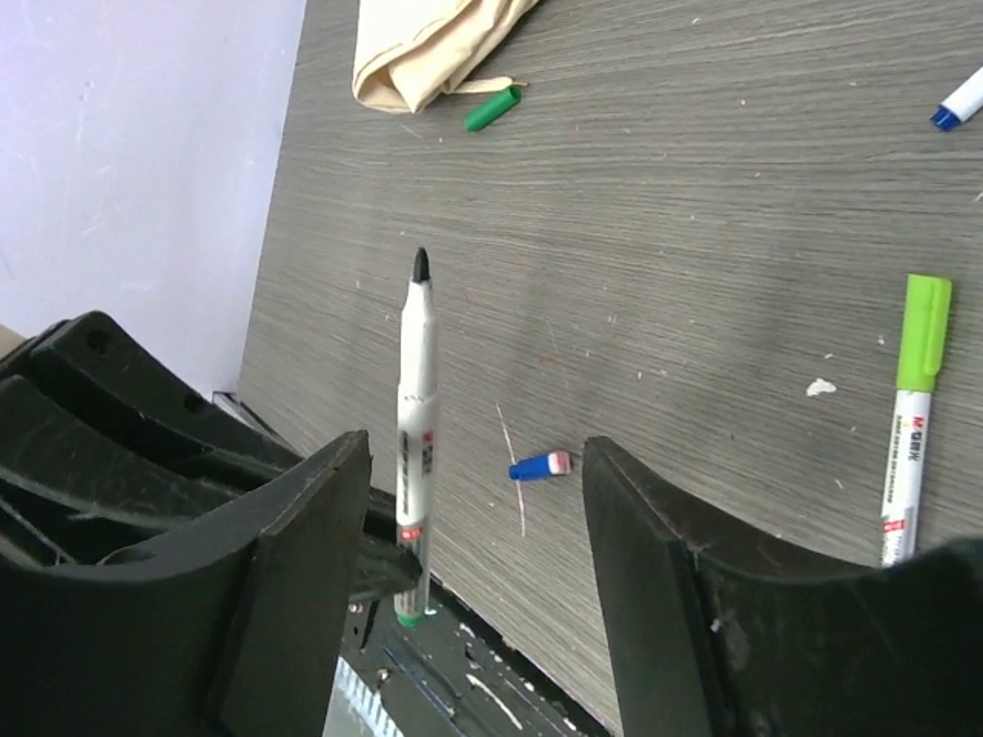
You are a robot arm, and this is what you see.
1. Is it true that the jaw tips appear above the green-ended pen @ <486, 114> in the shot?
no
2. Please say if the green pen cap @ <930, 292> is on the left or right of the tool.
right
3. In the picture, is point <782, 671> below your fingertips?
yes
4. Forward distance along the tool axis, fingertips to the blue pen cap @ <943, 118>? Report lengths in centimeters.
11.8 centimeters
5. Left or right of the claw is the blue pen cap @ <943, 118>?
right
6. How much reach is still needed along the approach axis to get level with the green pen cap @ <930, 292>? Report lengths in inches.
2.7 inches
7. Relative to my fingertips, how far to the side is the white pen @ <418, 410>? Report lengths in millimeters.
left: 13 millimeters
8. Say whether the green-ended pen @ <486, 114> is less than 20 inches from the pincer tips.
yes
